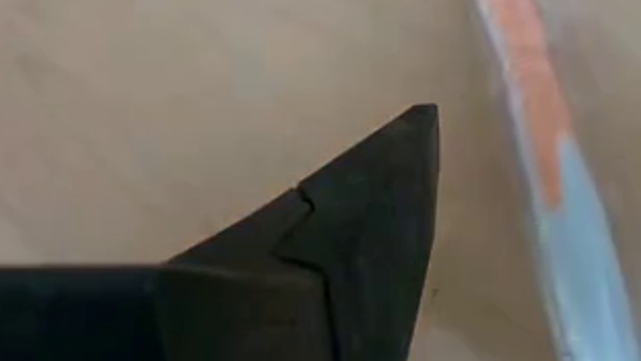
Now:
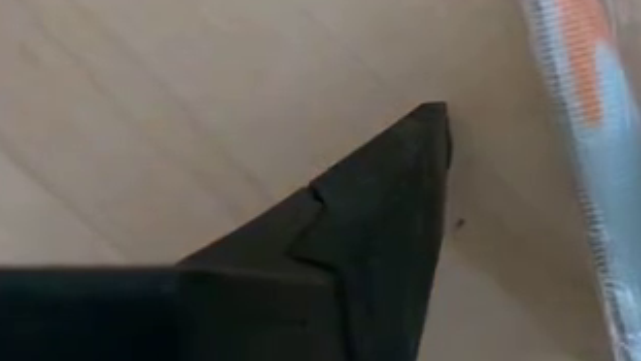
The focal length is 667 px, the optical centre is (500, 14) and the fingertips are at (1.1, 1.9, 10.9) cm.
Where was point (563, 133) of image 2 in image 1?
[526, 209]
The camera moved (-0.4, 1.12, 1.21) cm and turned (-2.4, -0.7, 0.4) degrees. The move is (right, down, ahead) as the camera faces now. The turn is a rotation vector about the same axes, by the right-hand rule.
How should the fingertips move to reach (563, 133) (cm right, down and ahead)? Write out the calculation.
In image 1: (526, 209)
Lens distortion: small
Without the rotation = (526, 209) rotated by (2.4, 0.7, -0.4) degrees = (535, 179)
Parallax in y = 179 - 133 = 46 px
Pixels from centre = 179 - 14 = 165 px
Depth = (focal length * move down - pixels from centre * move ahead) / parallax = (667 * 1.12 - 165 * 1.21) / 46 = (747.04 - 199.65) / 46 = 547.39 / 46 = 11.9 cm
Right of the camera = (x - centre x) * depth / focal length = (563 - 500) * 11.9 / 667 = 1.1 cm
Down from the camera = (y - centre y) * depth / focal length = (133 - 14) * 11.9 / 667 = 2.1 cm
From the fingertips = (right, down, depth) - fingertips = (1.1, 2.1, 11.9) - (1.1, 1.9, 10.9) = (0.0, 0.2, 1.0) cm
Between the fingers? maybe
